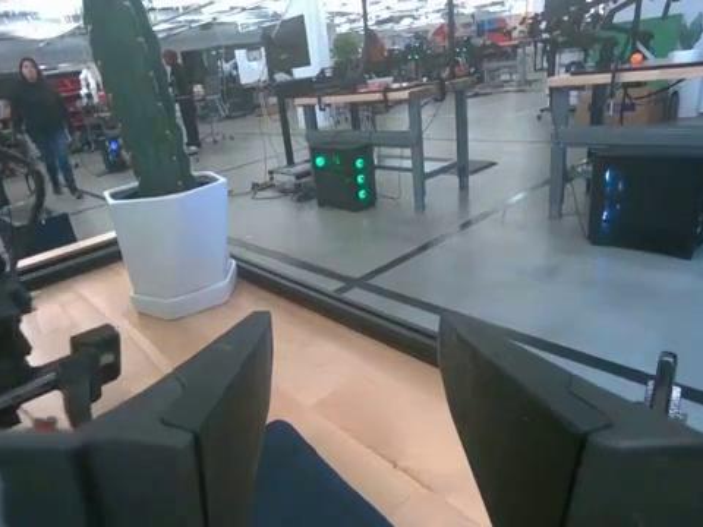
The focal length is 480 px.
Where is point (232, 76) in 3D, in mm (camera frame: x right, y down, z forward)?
(-1032, -1609, 4018)

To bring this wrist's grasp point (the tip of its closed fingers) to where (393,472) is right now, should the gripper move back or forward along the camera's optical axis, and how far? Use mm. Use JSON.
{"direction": "forward", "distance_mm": 194}

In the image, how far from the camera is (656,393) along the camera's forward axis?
1.008 feet

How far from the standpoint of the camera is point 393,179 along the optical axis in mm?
3779

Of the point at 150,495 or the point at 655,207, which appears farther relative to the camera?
the point at 655,207

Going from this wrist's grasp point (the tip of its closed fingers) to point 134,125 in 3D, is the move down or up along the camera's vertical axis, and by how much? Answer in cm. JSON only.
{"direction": "up", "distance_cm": 16.3}

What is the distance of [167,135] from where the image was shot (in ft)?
1.619

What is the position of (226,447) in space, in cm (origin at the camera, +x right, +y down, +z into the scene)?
(-1.8, 2.6, 6.6)

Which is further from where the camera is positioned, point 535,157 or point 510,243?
point 535,157

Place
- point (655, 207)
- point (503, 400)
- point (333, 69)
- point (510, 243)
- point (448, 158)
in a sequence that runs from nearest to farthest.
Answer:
point (503, 400), point (655, 207), point (510, 243), point (333, 69), point (448, 158)

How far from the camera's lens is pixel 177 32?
3787 millimetres

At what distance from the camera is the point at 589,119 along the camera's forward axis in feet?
8.702

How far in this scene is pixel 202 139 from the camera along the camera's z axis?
4.253 m

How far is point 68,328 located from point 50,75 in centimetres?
400.1

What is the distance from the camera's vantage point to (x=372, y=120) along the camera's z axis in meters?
3.302

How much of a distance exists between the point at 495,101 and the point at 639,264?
7.870 feet

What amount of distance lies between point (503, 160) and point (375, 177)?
3.582 ft

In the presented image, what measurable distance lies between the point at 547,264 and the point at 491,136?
213.0 cm

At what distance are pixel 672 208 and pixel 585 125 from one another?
0.591m

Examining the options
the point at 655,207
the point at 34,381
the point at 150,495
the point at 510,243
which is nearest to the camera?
the point at 150,495

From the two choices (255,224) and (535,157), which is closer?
(255,224)

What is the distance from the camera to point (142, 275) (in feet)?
1.704

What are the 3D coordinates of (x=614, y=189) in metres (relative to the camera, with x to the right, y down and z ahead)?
(1.273, -0.360, 2.409)

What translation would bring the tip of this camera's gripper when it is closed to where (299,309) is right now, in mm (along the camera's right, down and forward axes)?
(-61, 34, 424)

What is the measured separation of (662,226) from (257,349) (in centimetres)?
267.5

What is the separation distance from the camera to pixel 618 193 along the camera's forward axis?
2401 millimetres

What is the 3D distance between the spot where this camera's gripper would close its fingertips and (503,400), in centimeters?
3.8
